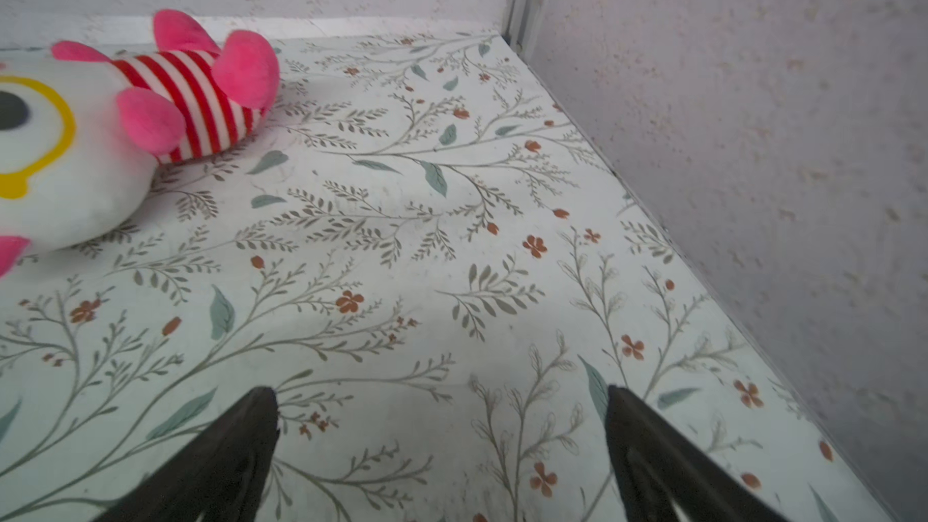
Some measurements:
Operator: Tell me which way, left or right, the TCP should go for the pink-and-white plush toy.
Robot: It's left for the pink-and-white plush toy.
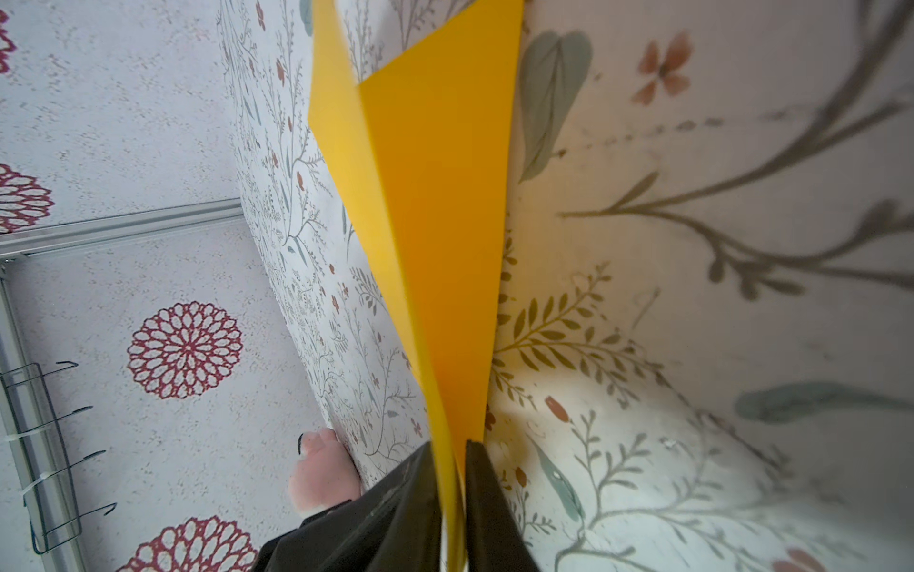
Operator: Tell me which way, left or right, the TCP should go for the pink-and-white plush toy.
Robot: It's left for the pink-and-white plush toy.
